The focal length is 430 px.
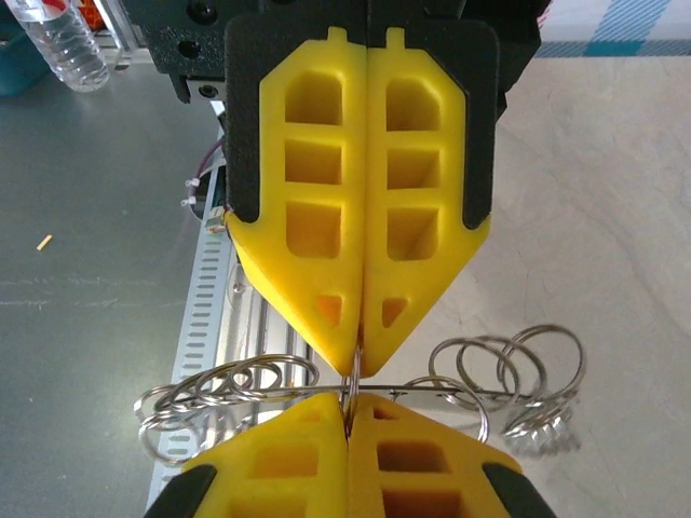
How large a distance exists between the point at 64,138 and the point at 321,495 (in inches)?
25.98

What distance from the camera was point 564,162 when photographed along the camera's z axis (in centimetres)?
54.0

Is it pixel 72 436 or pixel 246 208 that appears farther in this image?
pixel 72 436

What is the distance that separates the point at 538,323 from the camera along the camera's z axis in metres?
0.435

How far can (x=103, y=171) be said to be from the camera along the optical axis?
0.539 m

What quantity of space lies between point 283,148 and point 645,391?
18.27 inches

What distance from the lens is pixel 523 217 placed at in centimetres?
49.9

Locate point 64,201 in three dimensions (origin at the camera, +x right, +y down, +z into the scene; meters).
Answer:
(-0.339, -0.073, 0.516)

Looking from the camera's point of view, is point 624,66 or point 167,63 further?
point 624,66

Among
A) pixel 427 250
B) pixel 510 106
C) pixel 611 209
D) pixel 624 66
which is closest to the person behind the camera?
pixel 427 250

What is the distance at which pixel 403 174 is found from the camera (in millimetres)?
84

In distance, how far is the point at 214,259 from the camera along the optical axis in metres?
0.474

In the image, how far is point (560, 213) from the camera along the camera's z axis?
50.1 centimetres

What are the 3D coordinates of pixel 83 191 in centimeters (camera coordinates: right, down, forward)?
(-31.9, -8.6, 52.3)

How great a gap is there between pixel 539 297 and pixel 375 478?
439mm

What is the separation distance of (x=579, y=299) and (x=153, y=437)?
0.445 m

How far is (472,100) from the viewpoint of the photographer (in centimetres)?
8.0
